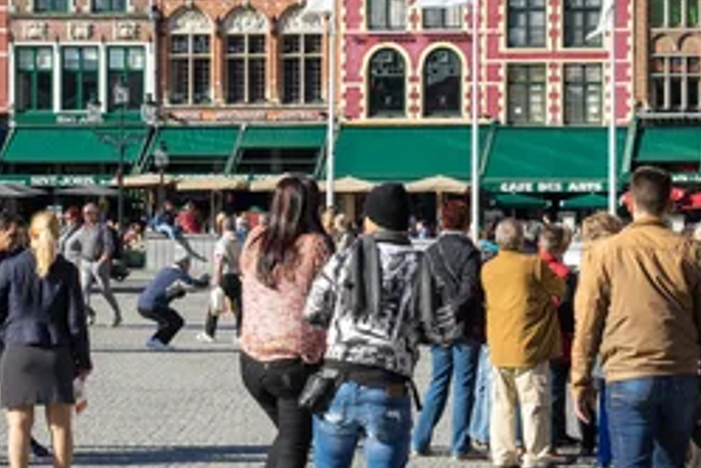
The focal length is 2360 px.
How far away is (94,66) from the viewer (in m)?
60.9

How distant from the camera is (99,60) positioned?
200ft

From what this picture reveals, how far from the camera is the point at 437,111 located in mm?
59852

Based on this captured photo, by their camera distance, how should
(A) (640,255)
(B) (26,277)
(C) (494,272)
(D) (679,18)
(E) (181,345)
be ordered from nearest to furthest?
(A) (640,255)
(B) (26,277)
(C) (494,272)
(E) (181,345)
(D) (679,18)

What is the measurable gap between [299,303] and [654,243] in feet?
5.39

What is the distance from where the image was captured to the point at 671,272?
9501 mm

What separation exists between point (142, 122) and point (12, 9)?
4927 mm

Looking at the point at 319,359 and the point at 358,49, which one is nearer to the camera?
the point at 319,359

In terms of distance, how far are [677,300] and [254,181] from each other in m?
48.1

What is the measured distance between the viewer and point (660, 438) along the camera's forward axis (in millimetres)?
9486

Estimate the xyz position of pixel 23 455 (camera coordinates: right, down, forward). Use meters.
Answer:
(-1.64, 1.11, 12.02)

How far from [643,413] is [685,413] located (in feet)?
0.66

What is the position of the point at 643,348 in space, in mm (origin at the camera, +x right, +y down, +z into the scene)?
(1169, 455, 9432)

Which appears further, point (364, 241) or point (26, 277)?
point (26, 277)

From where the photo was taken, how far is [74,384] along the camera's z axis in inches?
476

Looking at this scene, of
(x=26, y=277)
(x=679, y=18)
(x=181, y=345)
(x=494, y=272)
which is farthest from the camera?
(x=679, y=18)

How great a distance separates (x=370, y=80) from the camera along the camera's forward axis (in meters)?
60.0

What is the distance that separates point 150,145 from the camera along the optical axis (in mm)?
58740

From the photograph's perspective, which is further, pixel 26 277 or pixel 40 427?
pixel 40 427

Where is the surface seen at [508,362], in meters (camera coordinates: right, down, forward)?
(0.96, 0.78, 14.37)

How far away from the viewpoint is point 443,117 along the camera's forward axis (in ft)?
196

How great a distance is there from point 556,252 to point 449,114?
44.7 metres

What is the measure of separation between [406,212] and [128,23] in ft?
169
